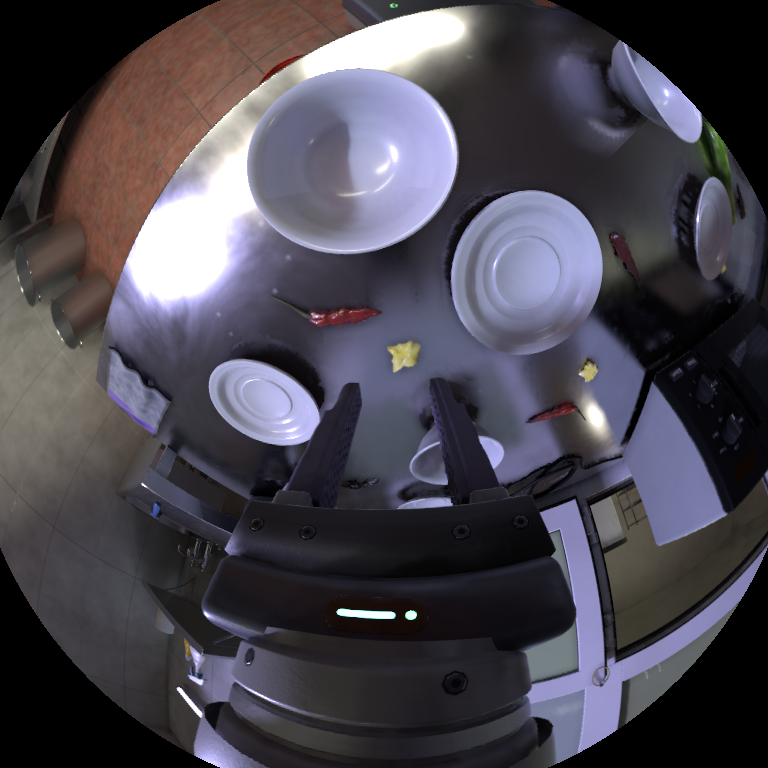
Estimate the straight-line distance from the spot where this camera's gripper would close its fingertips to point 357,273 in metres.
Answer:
0.098

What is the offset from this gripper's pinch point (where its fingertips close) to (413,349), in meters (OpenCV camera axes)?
(0.019, -0.036, 0.059)

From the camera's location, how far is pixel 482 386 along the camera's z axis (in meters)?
0.263

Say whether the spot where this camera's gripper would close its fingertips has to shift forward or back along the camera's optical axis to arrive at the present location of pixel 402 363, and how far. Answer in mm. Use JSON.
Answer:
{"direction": "forward", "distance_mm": 68}

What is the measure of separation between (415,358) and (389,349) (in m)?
0.026

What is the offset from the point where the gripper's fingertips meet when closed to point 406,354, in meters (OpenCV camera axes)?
(0.013, -0.032, 0.061)

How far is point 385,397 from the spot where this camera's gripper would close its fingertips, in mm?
109

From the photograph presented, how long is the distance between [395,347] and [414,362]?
24 mm

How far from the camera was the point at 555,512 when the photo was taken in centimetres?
39.6

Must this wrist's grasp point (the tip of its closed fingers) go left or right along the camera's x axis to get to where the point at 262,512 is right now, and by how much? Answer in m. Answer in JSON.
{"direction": "left", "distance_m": 0.041}

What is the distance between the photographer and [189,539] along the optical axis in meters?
1.129

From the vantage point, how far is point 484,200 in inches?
5.47

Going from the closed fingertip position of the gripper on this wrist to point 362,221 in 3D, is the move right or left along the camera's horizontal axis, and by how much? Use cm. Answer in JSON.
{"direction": "left", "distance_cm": 2.1}

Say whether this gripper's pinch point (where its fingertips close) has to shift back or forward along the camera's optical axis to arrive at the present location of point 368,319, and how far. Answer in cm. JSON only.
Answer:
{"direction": "forward", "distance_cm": 4.5}

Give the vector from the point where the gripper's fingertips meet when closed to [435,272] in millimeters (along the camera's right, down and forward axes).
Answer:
(33, -93, 14)

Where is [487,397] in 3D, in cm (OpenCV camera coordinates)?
(12.0, 1.6, 27.4)

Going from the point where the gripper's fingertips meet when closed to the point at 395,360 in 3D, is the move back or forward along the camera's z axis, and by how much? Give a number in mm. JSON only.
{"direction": "forward", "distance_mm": 67}

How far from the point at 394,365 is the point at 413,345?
2.8 centimetres

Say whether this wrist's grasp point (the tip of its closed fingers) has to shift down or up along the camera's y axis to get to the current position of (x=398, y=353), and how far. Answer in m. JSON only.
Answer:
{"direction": "up", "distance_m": 0.033}

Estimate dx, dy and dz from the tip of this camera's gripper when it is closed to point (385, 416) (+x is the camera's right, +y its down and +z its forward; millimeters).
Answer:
(-6, 34, 131)
